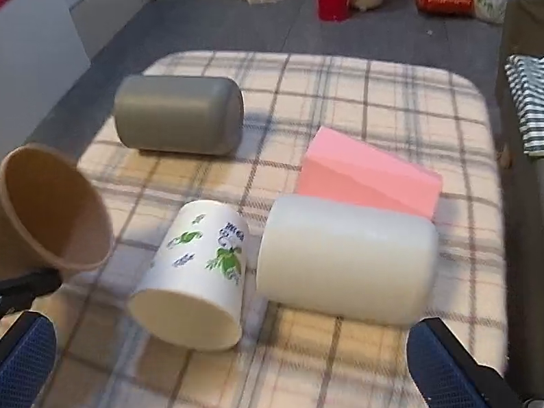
Input: Tell me the move, in the camera's own directions (left/right, up/down, forward/back), that brings the wide cylinder at (x=338, y=259) to where the white cup at (x=186, y=299) is. Answer in mm. A rough figure will do.
Output: 84 millimetres to the left / 22 millimetres down / 1 millimetre forward
Input: Is the measured width of the white cup below 37 millimetres? Yes or no?
Output: no
Input: Is the width of the wide cylinder under 30 millimetres? Yes or no?
Output: no
